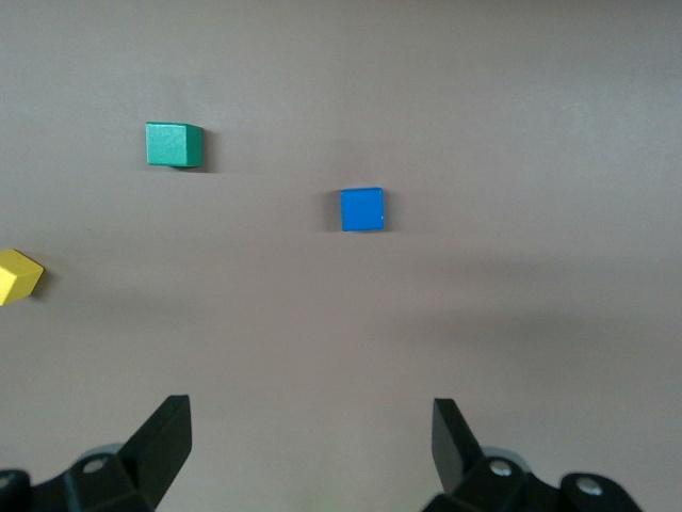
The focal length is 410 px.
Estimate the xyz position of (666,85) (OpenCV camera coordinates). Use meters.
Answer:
(0.397, -0.211, 0.503)

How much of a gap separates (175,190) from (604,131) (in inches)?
21.90

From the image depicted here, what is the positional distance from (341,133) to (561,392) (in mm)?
476

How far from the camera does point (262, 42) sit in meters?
0.50

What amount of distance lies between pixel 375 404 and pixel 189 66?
519mm

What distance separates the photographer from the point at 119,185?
0.54m

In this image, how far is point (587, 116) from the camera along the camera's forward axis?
0.51 metres

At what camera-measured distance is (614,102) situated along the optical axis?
1.666ft

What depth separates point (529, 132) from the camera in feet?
1.70

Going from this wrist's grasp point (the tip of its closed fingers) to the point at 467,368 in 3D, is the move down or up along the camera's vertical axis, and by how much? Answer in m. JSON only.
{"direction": "down", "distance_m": 0.098}

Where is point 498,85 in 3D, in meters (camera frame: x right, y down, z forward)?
(0.191, -0.212, 0.507)

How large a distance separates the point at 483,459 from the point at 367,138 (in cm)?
46.0

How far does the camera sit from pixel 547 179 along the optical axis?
0.53 meters

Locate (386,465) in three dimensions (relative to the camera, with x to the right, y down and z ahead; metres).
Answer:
(0.064, 0.315, 0.621)

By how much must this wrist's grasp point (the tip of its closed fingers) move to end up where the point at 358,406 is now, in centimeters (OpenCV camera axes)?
(3.2, 15.8, 43.8)

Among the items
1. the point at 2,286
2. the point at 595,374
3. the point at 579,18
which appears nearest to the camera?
the point at 579,18

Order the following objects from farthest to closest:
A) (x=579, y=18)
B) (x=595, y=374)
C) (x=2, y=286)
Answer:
(x=595, y=374) > (x=2, y=286) > (x=579, y=18)

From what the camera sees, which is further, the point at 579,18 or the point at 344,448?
the point at 344,448

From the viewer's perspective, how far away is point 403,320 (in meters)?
0.57

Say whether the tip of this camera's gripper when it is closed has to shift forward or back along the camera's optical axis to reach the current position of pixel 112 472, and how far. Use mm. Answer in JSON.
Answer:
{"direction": "back", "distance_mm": 59}

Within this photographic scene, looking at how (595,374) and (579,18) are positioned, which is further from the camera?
(595,374)

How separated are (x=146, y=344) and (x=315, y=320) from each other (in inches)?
9.74

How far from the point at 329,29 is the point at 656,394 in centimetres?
67.0

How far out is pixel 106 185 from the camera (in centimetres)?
54.3

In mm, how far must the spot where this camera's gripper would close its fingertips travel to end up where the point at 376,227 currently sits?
350

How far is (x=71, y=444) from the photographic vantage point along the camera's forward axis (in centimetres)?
62.5

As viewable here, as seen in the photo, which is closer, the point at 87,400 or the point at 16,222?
the point at 16,222
